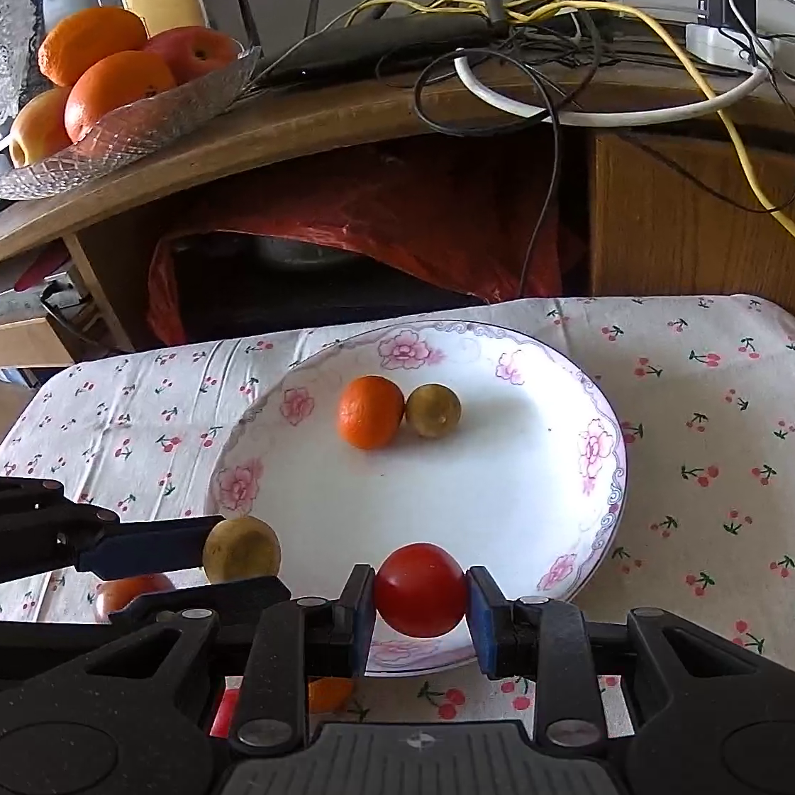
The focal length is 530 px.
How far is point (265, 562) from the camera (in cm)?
16.6
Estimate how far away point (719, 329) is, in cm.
26.5
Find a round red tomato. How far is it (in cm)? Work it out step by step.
Position in the image: (418, 590)
Edge pixels: (420, 543), (420, 638)
Span in the image = 638 - 543 = 95 px
True span ≈ 2.6 cm
Depth = focal length × true span / span in the image = 530 × 2.6 / 95 = 14.5 cm
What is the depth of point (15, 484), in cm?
13.9
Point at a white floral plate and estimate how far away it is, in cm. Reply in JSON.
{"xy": [590, 406], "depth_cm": 22.1}
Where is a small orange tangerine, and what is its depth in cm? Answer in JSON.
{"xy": [371, 413], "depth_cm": 24.0}
